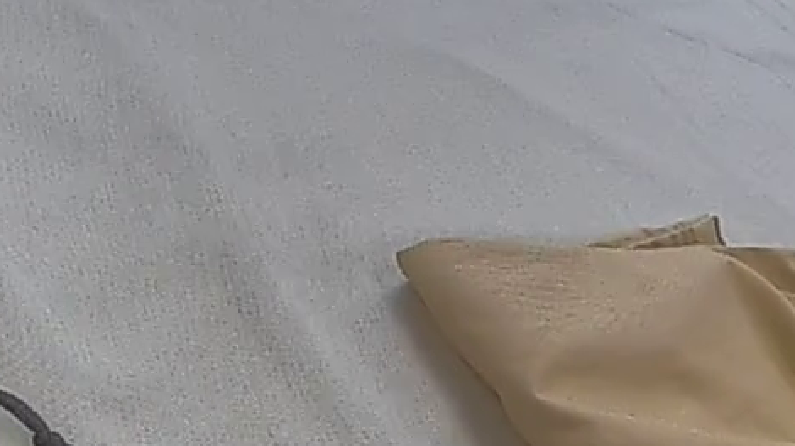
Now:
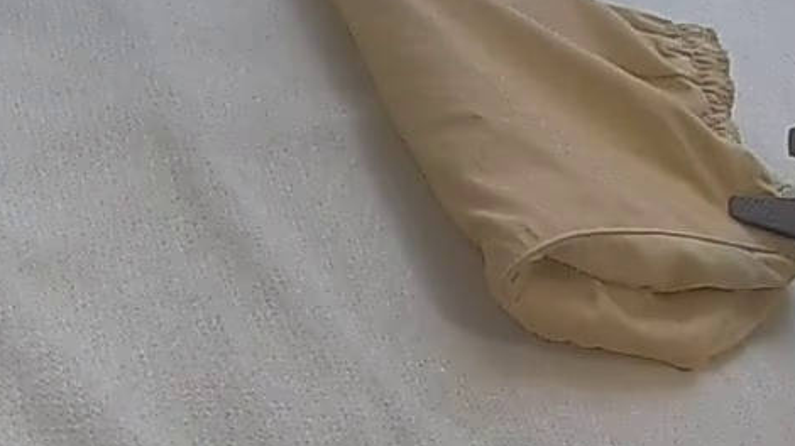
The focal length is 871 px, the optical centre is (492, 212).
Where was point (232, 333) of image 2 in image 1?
out of view
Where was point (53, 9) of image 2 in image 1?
[112, 133]
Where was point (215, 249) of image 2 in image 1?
[281, 376]
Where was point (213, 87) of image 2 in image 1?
[272, 206]
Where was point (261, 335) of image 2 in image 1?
out of view
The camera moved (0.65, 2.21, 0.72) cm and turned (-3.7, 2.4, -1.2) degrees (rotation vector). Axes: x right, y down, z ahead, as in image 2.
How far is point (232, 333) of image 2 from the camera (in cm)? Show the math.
In image 1: out of view, so can't triangulate
Depth ≈ 24.9 cm
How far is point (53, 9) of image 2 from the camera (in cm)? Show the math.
In image 1: (112, 133)
Lens distortion: too large to triangulate
Depth ≈ 29.8 cm
